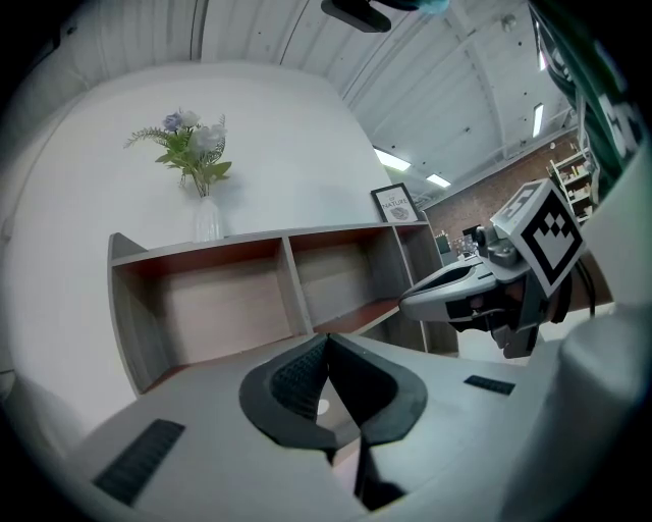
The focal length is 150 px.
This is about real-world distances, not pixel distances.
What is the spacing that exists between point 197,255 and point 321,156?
1.925ft

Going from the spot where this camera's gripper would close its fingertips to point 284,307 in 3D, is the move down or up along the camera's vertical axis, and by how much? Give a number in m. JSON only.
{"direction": "down", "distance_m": 0.068}

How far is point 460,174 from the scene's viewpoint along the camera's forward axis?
140.11 inches

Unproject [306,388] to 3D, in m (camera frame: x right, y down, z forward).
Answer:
(-0.013, 0.079, 0.076)

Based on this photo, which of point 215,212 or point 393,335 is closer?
point 215,212

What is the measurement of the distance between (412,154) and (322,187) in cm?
332.5

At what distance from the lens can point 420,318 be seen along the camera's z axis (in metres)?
0.145

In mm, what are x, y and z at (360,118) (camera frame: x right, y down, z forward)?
(459, -1959, 1695)

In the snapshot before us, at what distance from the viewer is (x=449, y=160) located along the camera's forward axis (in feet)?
9.351

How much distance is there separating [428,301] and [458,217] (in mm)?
6196

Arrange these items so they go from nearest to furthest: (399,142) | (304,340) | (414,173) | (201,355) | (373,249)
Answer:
1. (304,340)
2. (201,355)
3. (373,249)
4. (399,142)
5. (414,173)

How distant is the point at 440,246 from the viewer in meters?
2.353

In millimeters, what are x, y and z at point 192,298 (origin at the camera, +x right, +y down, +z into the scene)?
(-306, 90, 277)

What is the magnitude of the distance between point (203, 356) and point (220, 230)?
283mm

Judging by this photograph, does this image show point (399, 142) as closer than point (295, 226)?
No

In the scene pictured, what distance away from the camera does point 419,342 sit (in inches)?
15.57

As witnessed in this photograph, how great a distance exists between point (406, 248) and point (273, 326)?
2.048ft

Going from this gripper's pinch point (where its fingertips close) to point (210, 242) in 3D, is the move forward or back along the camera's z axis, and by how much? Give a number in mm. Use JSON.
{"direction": "forward", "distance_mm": 104}

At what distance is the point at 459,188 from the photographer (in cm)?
392.1

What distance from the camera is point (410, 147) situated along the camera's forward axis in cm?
239.0

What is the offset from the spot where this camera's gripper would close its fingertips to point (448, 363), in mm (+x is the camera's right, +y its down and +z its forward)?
(52, -2, -55)

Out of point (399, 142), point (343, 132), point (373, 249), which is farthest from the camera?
point (399, 142)

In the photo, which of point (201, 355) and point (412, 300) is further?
point (201, 355)

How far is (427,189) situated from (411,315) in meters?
5.665

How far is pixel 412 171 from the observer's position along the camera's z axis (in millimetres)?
3225

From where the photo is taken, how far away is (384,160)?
1.972 meters

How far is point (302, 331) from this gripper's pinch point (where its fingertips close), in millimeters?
196
